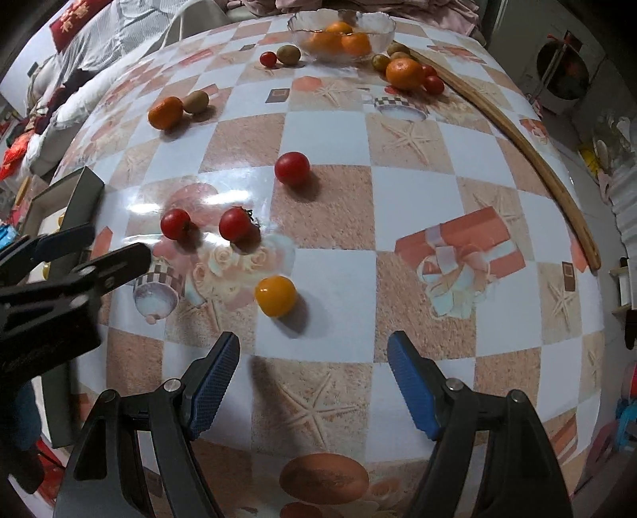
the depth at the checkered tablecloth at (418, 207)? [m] ~0.146 m
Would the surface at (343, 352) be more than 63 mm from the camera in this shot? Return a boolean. True
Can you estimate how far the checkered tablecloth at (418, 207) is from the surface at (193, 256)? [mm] ~152 mm
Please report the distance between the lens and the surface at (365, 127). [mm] ~167 mm
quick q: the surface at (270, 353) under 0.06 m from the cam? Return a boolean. False
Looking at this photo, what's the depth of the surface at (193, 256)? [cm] ~15.0 cm
